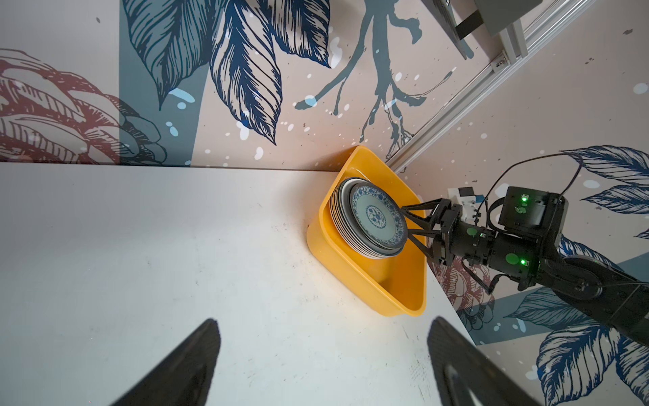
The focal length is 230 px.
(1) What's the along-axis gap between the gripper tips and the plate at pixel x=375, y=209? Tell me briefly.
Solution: Around 37.6cm forward.
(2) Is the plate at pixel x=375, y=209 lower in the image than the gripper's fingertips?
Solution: No.
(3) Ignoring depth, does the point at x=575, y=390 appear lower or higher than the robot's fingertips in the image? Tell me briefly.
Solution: The point at x=575, y=390 is lower in the image.
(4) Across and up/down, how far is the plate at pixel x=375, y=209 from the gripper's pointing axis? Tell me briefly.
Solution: The gripper should go 12.1cm to the right and 15.8cm down.
